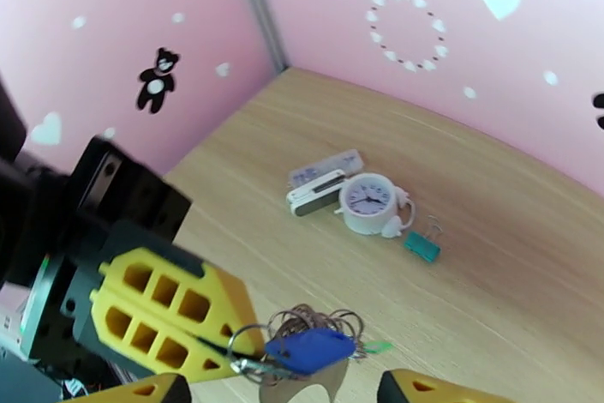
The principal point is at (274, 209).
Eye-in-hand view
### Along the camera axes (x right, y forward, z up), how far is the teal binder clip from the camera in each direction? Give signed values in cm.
(19.7, 47.8, -4.7)

